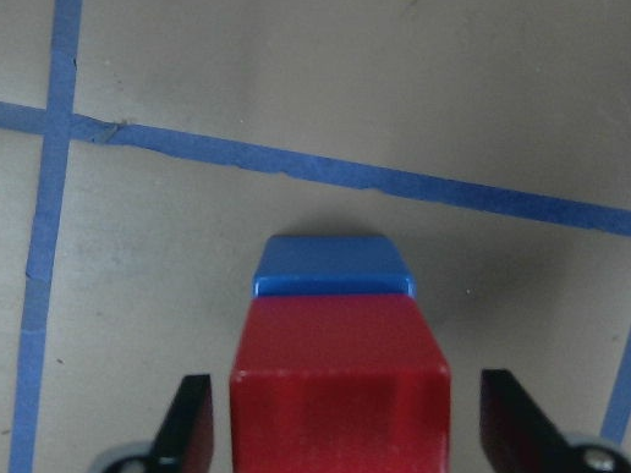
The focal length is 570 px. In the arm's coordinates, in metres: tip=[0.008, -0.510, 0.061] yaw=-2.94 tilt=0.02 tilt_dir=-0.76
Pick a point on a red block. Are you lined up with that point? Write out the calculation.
Red block: pixel (339, 385)
Going straight down, the gripper lands at: (343, 395)
Offset right in the picture ≈ -0.003 m
Offset up in the picture ≈ 0.016 m
Picture right, in the arm's axes = (cos(yaw), sin(yaw)) = (cos(-2.94), sin(-2.94)) = (-0.980, -0.200)
Picture up, in the arm's axes = (-sin(yaw), cos(yaw)) = (0.200, -0.980)
Move = offset right · picture right + offset up · picture up = -0.003 · (-0.980, -0.200) + 0.016 · (0.200, -0.980) = (0.006, -0.015) m
Goal = tip + move = (0.008, -0.510) + (0.006, -0.015) = (0.014, -0.525) m
Length of the move = √(0.006² + (-0.015)²) = 0.016 m
Lined up (within 0.02 m)? 0.016 < 0.02, so yes
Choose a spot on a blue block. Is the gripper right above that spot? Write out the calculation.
Blue block: pixel (334, 267)
Going straight down, the gripper lands at: (343, 395)
Offset right in the picture ≈ -0.002 m
Offset up in the picture ≈ 0.031 m
Picture right, in the arm's axes = (cos(yaw), sin(yaw)) = (cos(-2.94), sin(-2.94)) = (-0.980, -0.200)
Picture up, in the arm's axes = (-sin(yaw), cos(yaw)) = (0.200, -0.980)
Move = offset right · picture right + offset up · picture up = -0.002 · (-0.980, -0.200) + 0.031 · (0.200, -0.980) = (0.008, -0.030) m
Goal = tip + move = (0.008, -0.510) + (0.008, -0.030) = (0.016, -0.540) m
Length of the move = √(0.008² + (-0.030)²) = 0.031 m
Lined up (within 0.02 m)? 0.031 ≥ 0.02, so no
